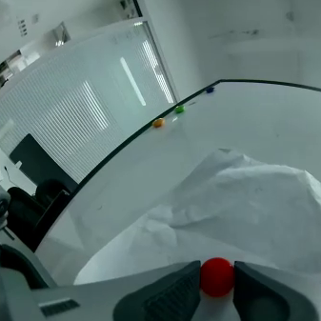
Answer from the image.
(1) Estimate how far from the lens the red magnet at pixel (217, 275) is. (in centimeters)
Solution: 7.9
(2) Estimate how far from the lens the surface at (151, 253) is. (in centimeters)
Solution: 12.5
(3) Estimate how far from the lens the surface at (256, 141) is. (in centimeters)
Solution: 17.3
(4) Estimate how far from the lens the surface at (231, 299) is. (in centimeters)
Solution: 6.1
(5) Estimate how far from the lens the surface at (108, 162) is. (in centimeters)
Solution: 32.2
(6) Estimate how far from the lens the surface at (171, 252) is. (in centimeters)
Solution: 11.5
